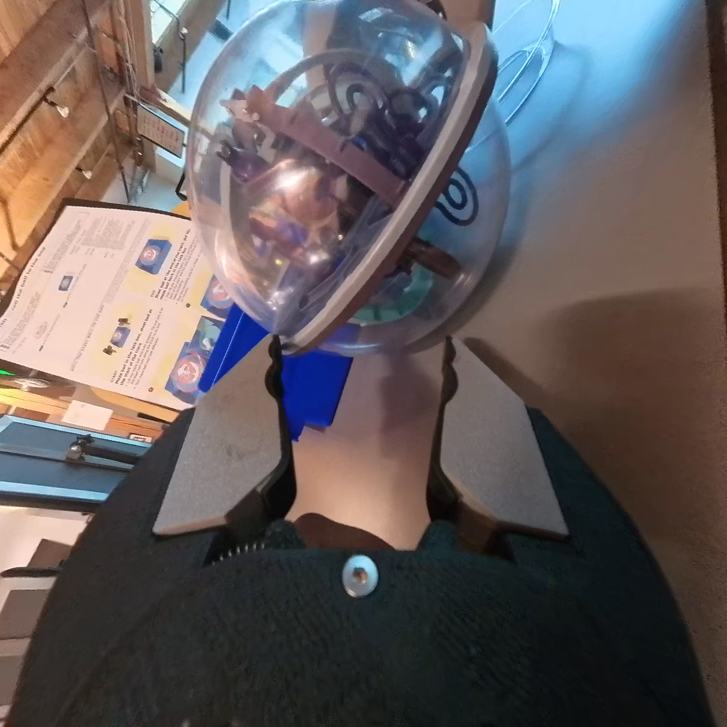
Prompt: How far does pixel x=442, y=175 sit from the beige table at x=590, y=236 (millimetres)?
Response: 84

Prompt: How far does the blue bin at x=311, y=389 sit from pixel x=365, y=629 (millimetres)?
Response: 217

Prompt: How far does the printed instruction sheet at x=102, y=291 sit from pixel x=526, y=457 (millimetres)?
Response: 598

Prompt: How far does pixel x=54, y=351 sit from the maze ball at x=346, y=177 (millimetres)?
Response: 563

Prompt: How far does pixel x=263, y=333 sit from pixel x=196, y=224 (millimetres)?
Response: 96

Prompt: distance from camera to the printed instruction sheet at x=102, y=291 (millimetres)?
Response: 463

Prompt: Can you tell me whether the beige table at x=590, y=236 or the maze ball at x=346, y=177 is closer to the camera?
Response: maze ball

